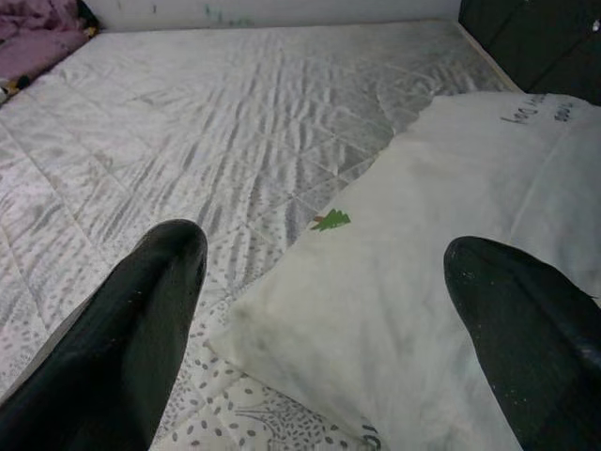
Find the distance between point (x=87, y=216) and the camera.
roughly 61.2 cm
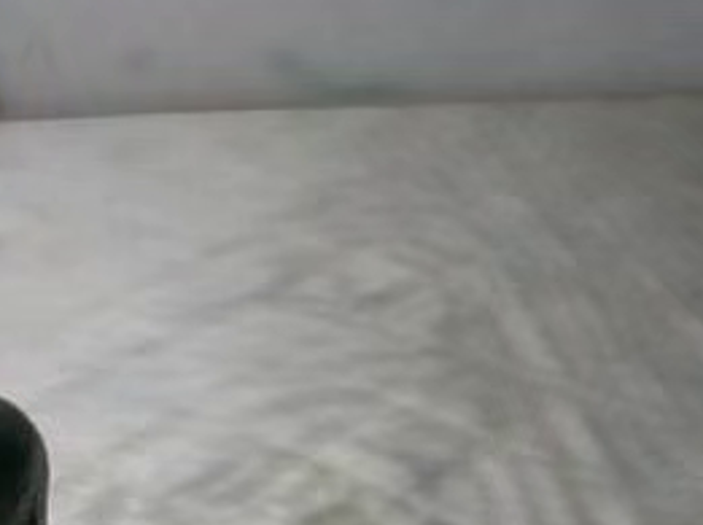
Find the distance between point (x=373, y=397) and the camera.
roughly 78.8 cm
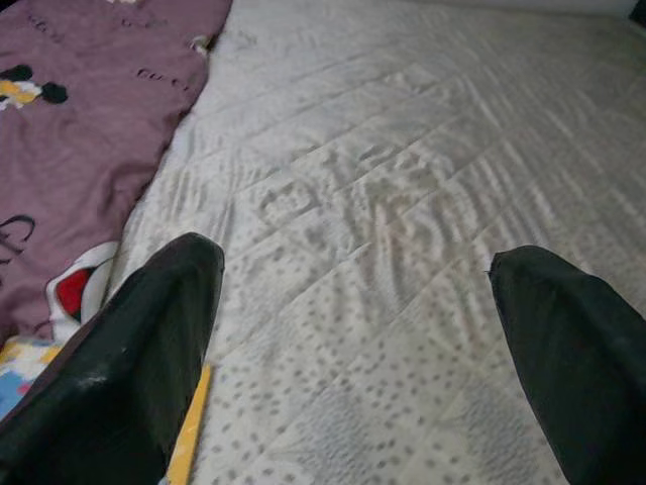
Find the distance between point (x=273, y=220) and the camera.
roughly 53.4 cm
